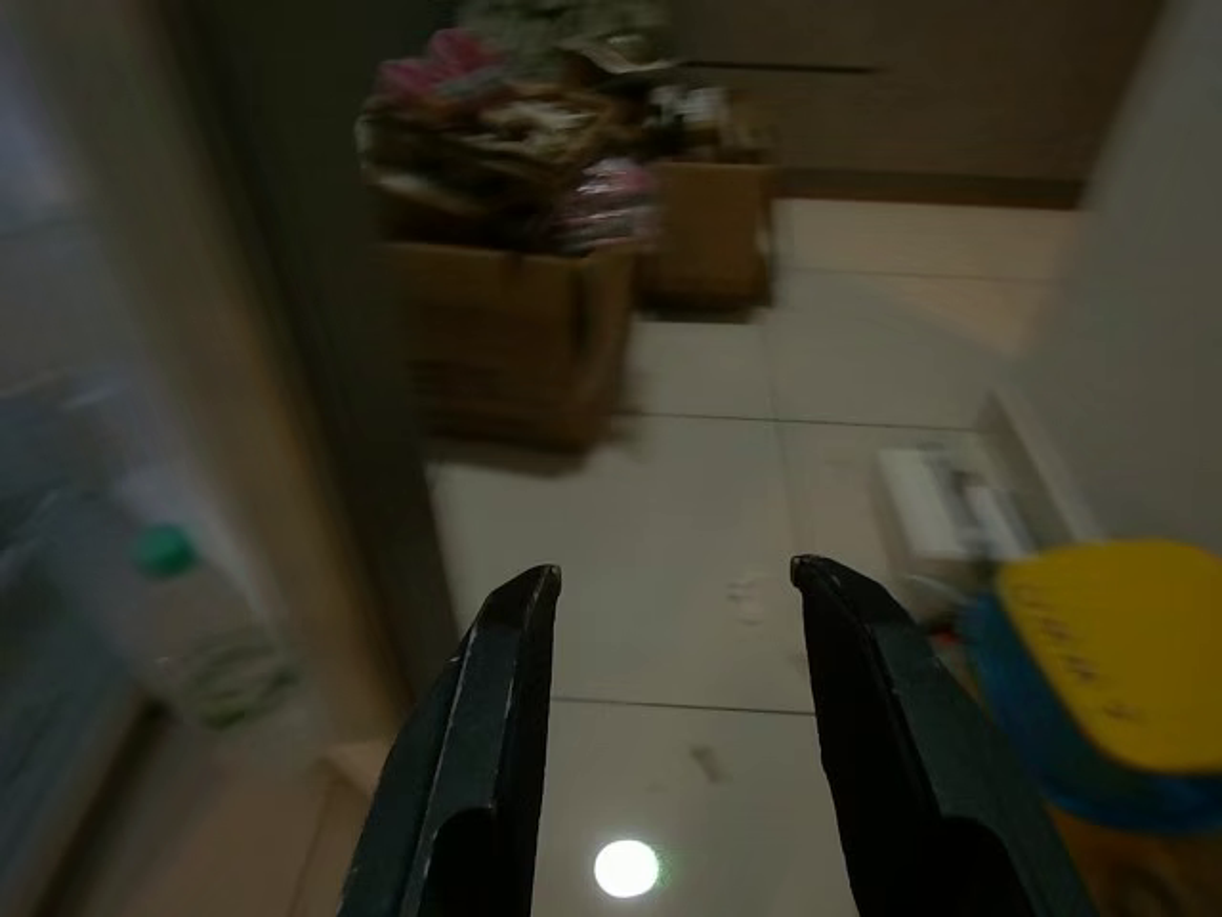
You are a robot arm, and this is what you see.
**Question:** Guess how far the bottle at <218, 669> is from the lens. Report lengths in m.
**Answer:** 0.481 m, roughly.

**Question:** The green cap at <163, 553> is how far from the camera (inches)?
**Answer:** It's roughly 16.7 in from the lens.

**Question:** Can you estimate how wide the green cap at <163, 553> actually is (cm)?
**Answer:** The green cap at <163, 553>: about 3.1 cm.

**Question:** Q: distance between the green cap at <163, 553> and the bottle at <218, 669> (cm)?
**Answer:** Best guess: 9.8 cm.

